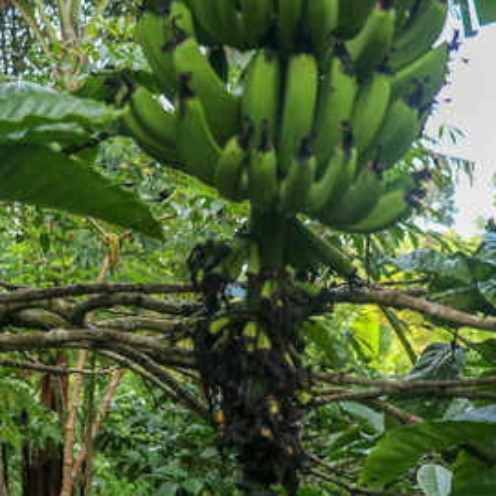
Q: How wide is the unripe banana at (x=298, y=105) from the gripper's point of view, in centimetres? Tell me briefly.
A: The unripe banana at (x=298, y=105) measures 3.3 centimetres across.
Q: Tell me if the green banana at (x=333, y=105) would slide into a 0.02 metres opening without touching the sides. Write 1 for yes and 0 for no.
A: 0
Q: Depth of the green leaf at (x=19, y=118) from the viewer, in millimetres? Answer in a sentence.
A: The z-distance from the camera to the green leaf at (x=19, y=118) is 1073 millimetres.
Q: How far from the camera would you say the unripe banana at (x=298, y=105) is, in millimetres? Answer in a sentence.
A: In this image, the depth of the unripe banana at (x=298, y=105) is roughly 1210 millimetres.
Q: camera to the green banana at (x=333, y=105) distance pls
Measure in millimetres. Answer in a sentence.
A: From the lens, the green banana at (x=333, y=105) is about 1239 millimetres away.
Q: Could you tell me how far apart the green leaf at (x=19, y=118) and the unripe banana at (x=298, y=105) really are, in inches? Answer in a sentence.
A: Measured point to point, the green leaf at (x=19, y=118) and the unripe banana at (x=298, y=105) are 12.0 inches apart.
